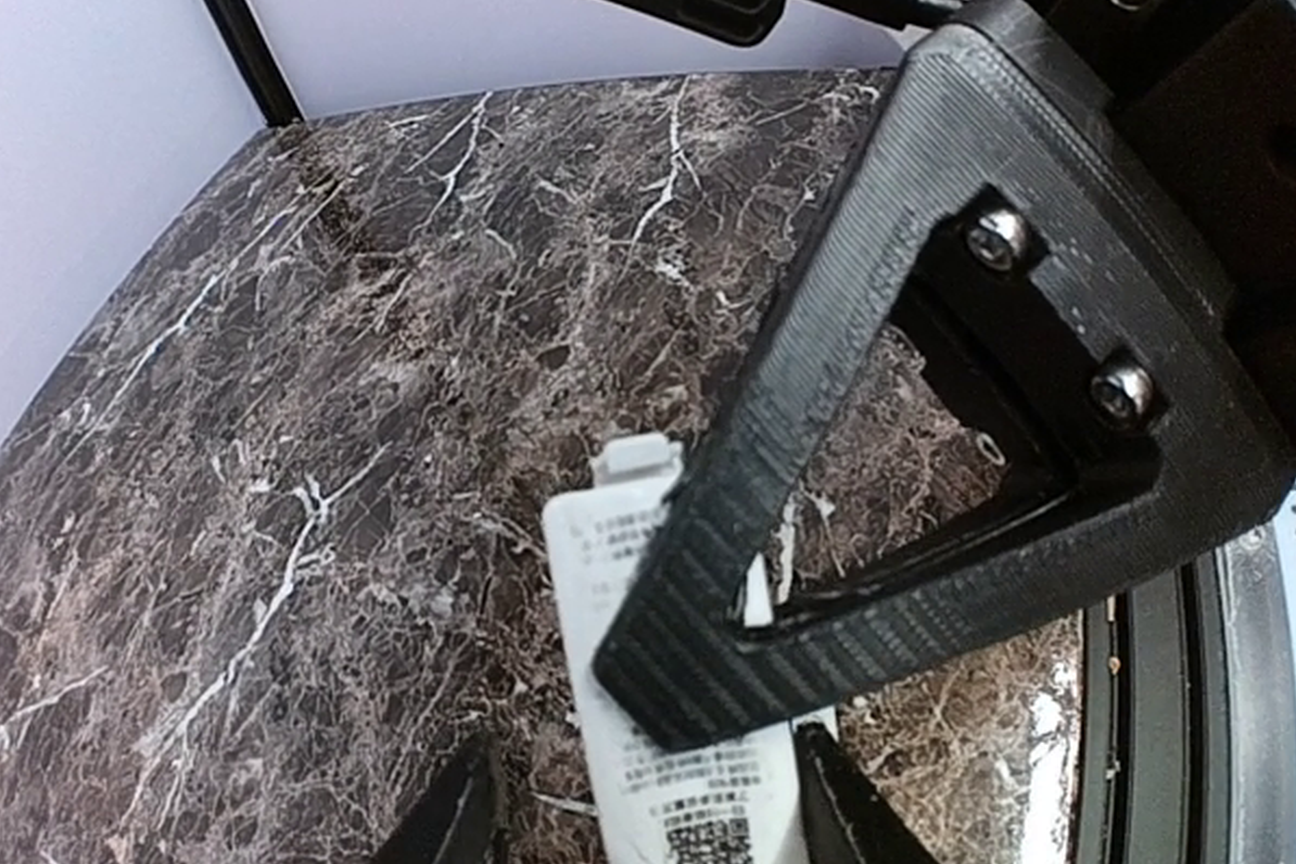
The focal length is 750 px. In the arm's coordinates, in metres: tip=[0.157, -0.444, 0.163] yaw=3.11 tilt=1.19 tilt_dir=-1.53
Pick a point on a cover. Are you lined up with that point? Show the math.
Cover: pixel (702, 799)
Going straight down, the gripper lands at: (646, 762)
Gap right in the image: about 0.008 m
Gap up in the image: about -0.008 m
Image right, in the arm's axes = (cos(yaw), sin(yaw)) = (cos(3.11), sin(3.11)) = (-1.000, 0.032)
Image up, in the arm's axes = (-sin(yaw), cos(yaw)) = (-0.032, -1.000)
Move = gap right * image right + gap up * image up = 0.008 * (-1.000, 0.032) + (-0.008) * (-0.032, -1.000) = (-0.008, 0.008) m
Target = tip + move = (0.157, -0.444) + (-0.008, 0.008) = (0.149, -0.436) m
Distance to move = sqrt((-0.008)^2 + 0.008^2) = 0.011 m
Lined up (within 0.02 m)? 0.011 < 0.02, so yes
